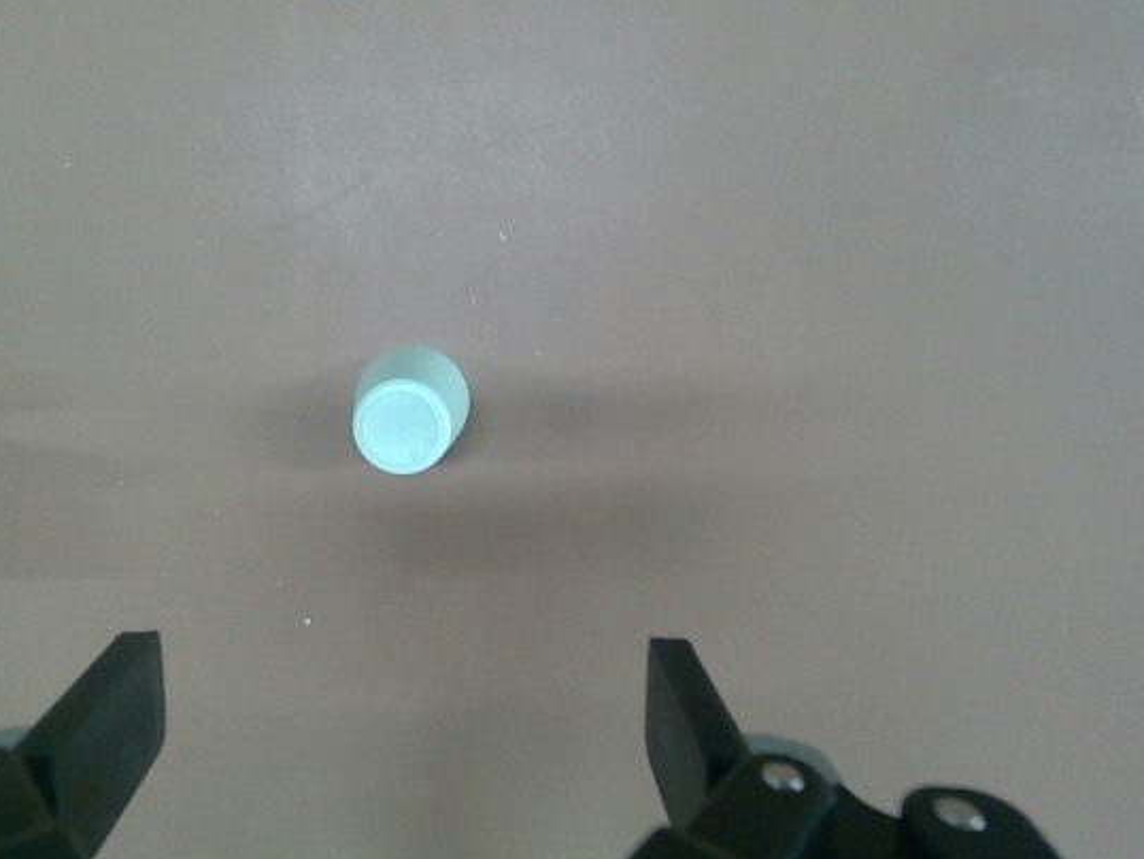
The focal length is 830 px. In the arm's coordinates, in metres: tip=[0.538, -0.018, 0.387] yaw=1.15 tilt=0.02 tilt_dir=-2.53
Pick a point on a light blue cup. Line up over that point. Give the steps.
Light blue cup: at (413, 392)
Going straight down, the gripper lands at: (456, 397)
Error right in the image ≈ -0.023 m
Error up in the image ≈ 0.008 m
Image right, in the arm's axes = (cos(yaw), sin(yaw)) = (cos(1.15), sin(1.15)) = (0.408, 0.913)
Image up, in the arm's axes = (-sin(yaw), cos(yaw)) = (-0.913, 0.408)
Move = error right × image right + error up × image up = -0.023 × (0.408, 0.913) + 0.008 × (-0.913, 0.408) = (-0.017, -0.018) m
Target = tip + move = (0.538, -0.018) + (-0.017, -0.018) = (0.521, -0.036) m
Length of the move = √((-0.017)² + (-0.018)²) = 0.025 m
Lined up before moving (within 0.02 m)? 0.025 ≥ 0.02, so no
